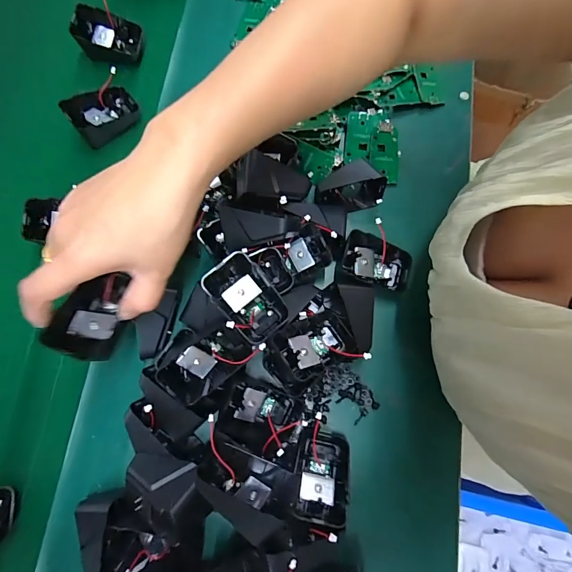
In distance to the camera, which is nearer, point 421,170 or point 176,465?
point 176,465

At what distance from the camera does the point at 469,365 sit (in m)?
0.225

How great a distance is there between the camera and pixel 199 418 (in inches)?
11.04

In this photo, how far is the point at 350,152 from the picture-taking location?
37.6 cm

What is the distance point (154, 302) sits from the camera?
23.7cm

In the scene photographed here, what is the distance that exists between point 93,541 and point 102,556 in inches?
0.50

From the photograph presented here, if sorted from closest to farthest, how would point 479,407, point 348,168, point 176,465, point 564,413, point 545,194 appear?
point 564,413
point 545,194
point 479,407
point 176,465
point 348,168

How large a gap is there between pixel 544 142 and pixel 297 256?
0.199 metres

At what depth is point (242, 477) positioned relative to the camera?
0.269m

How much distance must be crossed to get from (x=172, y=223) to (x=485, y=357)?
201mm

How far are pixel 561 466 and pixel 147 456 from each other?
266 millimetres

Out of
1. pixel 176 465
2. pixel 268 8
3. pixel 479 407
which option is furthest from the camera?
pixel 268 8

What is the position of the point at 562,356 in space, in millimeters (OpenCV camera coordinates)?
(128, 33, 164)

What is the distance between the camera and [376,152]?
0.372m

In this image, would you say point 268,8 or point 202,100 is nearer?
point 202,100

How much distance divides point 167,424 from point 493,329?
259mm

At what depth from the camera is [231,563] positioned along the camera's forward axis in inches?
10.90

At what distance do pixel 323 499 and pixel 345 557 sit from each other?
50 millimetres

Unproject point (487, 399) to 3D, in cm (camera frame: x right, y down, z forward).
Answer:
(11.9, 6.7, 20.9)

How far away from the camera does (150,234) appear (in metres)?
0.205

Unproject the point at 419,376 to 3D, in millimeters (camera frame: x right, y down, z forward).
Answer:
(121, 83, 322)

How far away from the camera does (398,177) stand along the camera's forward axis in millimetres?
375

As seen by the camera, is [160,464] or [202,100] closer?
[202,100]
